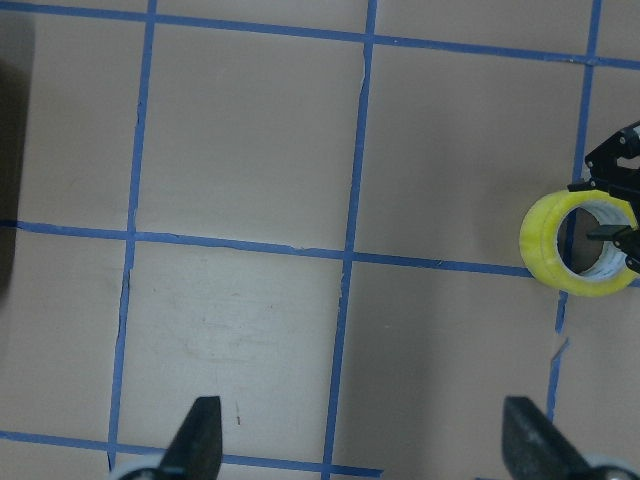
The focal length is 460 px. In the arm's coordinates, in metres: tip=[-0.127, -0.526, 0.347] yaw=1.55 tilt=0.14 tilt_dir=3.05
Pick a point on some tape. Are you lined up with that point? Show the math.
Tape: pixel (610, 275)
Where the gripper would land: (334, 301)
Offset right in the picture ≈ 0.280 m
Offset up in the picture ≈ 0.025 m
Picture right, in the arm's axes = (cos(yaw), sin(yaw)) = (cos(1.55), sin(1.55)) = (0.021, 1.000)
Picture up, in the arm's axes = (-sin(yaw), cos(yaw)) = (-1.000, 0.021)
Move = offset right × picture right + offset up × picture up = 0.280 × (0.021, 1.000) + 0.025 × (-1.000, 0.021) = (-0.019, 0.281) m
New position = tip + move = (-0.127, -0.526) + (-0.019, 0.281) = (-0.146, -0.245) m
Distance to move = √((-0.019)² + 0.281²) = 0.282 m
Lined up (within 0.02 m)? 0.282 ≥ 0.02, so no
